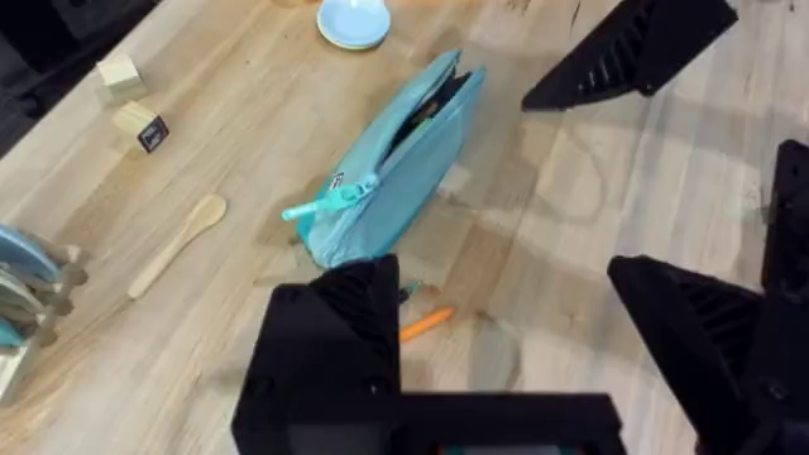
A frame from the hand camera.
- In the real world, how wide is the pouch @ (398, 159)? In mm, please. Tell me briefly.
- Close to 83mm.
- Give me a length estimate for the pouch @ (398, 159). In mm, please. Tell me briefly.
- Around 219mm, longest side.
- How far off is the orange pen @ (425, 325) from whoever took this picture? In mm, please. Tell me briefly.
- Maybe 396mm.
- I'd like to know the distance between the pouch @ (398, 159) and the orange pen @ (425, 325). In mm, please. Tell me briefly.
- Close to 144mm.
- Where along the depth axis is the pouch @ (398, 159), counting from the camera? In mm, please. Tell me briefly.
- It's 356mm away.
